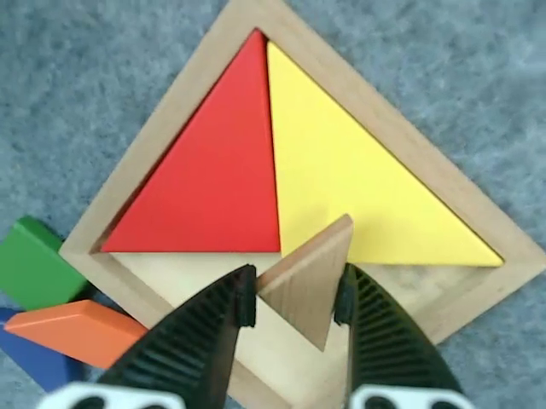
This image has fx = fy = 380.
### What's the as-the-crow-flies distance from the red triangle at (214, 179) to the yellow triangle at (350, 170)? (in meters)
~0.042 m.

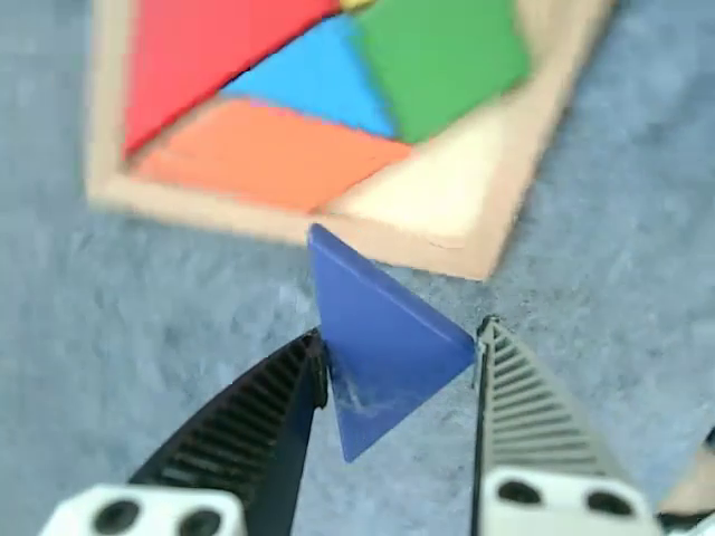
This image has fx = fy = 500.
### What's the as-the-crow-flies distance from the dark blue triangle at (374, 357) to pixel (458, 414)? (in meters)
~0.077 m.

